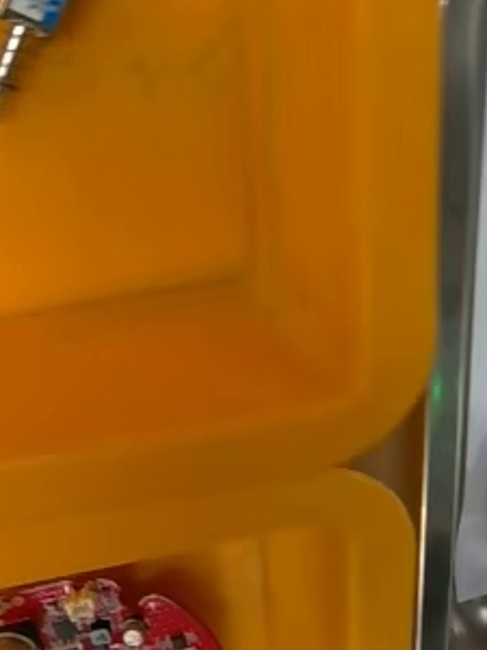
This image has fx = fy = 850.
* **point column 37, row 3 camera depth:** 180 mm
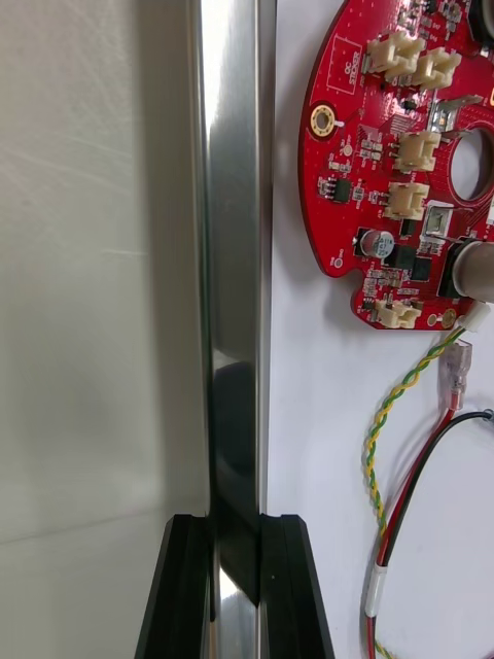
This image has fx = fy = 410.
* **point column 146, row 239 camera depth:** 104 mm
